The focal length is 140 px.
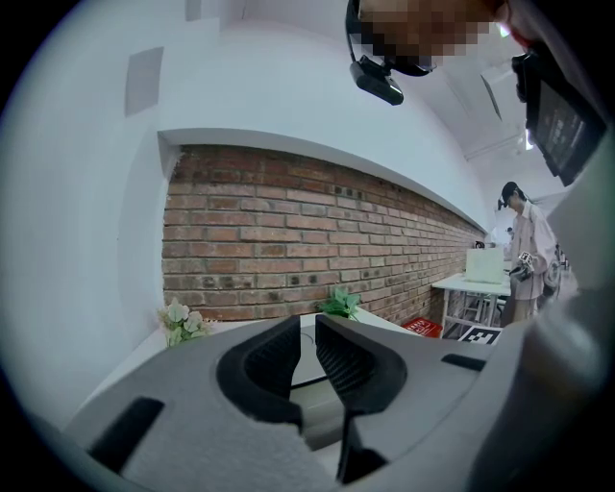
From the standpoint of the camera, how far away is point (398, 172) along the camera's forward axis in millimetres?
634

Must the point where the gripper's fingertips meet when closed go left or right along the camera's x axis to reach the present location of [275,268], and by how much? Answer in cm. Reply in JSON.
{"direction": "left", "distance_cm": 12.9}

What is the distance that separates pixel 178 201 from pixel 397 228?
3.632 feet

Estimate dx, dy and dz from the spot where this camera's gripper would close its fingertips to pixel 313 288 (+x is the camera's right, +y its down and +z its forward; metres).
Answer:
(0.019, 0.127, 0.477)

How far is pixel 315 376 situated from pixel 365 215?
706 millimetres

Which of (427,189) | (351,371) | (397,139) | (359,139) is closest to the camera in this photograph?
(351,371)

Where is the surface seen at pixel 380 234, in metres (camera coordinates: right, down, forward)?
(0.401, -0.058, 0.747)

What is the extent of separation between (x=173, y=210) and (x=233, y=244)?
0.878 ft

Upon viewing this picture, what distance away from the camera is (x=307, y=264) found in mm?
585

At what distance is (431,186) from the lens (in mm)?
779

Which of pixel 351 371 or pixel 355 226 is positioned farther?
pixel 355 226

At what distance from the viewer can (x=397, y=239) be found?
80.1 cm

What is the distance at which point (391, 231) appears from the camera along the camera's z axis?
786mm

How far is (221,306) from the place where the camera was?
45.6cm

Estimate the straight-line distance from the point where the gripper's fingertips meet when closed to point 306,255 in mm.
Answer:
477

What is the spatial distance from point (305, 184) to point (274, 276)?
0.406m

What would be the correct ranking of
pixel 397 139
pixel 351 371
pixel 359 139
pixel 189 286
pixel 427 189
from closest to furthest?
pixel 351 371, pixel 189 286, pixel 359 139, pixel 397 139, pixel 427 189

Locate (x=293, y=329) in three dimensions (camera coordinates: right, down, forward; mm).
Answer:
(-10, 59, 94)

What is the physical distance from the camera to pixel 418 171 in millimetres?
715

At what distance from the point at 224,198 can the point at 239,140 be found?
0.732 ft

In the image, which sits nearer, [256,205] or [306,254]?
[256,205]

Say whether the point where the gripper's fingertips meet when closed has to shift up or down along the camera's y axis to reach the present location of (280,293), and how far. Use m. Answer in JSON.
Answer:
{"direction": "down", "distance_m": 0.133}

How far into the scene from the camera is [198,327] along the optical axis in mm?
331

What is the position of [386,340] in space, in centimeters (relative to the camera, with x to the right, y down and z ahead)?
(4.3, 5.1, 6.4)

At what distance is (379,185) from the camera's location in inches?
30.52

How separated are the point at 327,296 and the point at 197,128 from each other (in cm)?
80.4

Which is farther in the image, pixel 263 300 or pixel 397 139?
pixel 397 139
